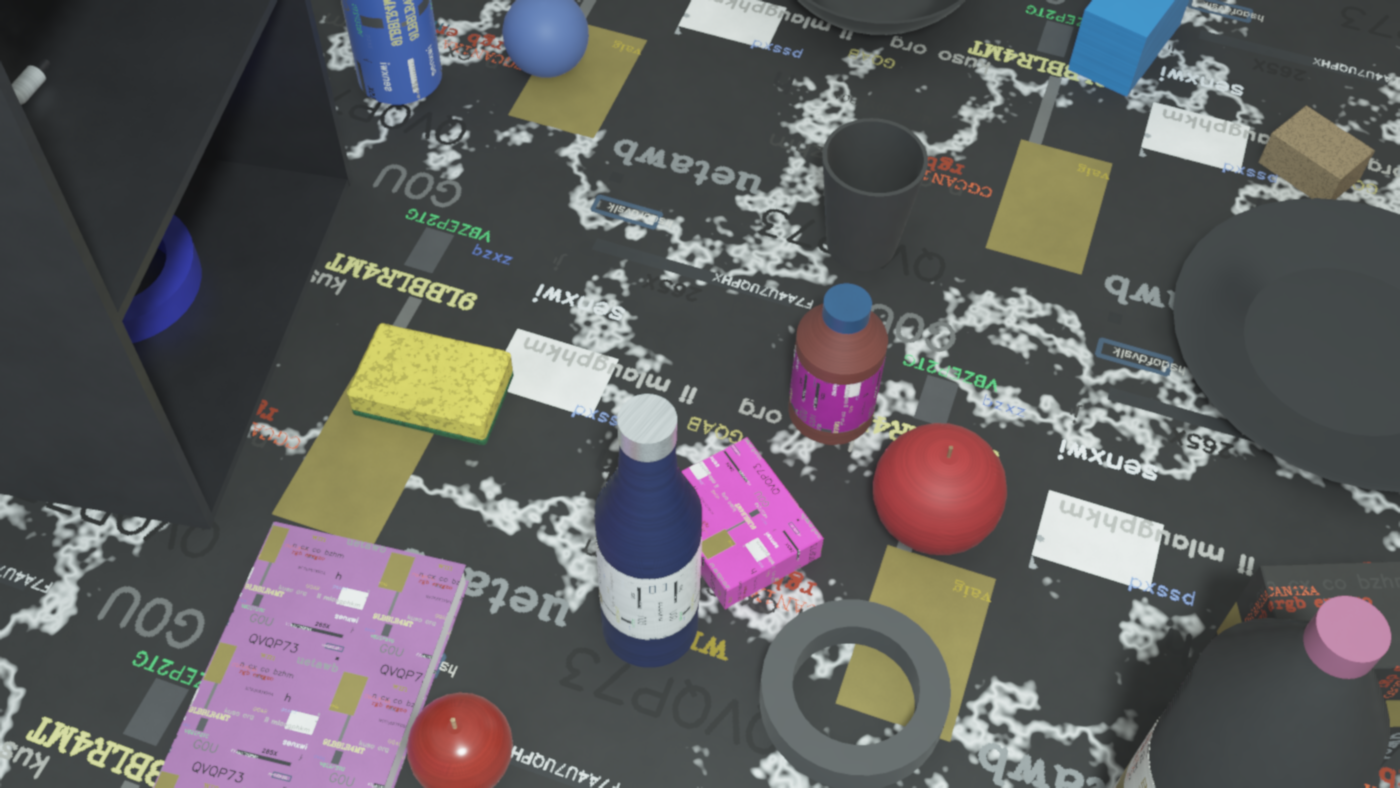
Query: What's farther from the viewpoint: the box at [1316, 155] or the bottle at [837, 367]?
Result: the box
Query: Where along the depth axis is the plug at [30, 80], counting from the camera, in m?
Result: ~0.922 m
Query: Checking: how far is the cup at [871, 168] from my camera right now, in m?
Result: ~1.137 m
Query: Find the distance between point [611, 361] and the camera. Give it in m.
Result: ~1.098 m
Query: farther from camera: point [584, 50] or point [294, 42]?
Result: point [584, 50]
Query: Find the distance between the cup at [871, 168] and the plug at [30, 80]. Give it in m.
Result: ~0.558 m
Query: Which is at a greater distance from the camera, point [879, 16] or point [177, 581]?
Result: point [879, 16]
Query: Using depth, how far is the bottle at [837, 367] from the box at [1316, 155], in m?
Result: ~0.446 m
